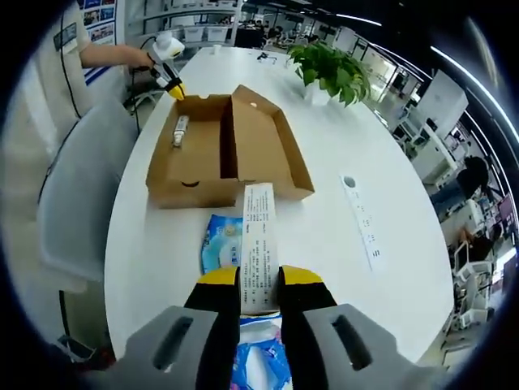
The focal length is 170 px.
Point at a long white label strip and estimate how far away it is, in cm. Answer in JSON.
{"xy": [260, 266], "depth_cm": 10.8}
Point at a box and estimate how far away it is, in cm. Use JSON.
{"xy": [238, 142], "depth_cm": 30.9}
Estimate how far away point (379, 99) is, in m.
3.72
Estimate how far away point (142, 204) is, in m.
0.29
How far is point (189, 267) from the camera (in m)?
0.25
